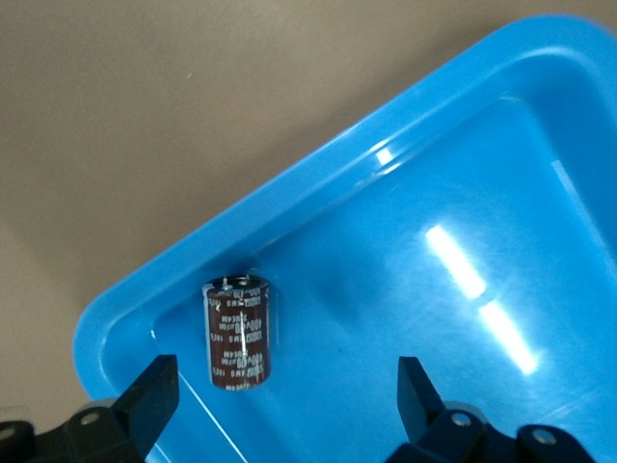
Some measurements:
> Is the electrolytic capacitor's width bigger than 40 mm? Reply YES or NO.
NO.
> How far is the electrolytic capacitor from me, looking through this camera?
Approximately 163 mm.
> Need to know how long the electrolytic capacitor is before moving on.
Approximately 51 mm.
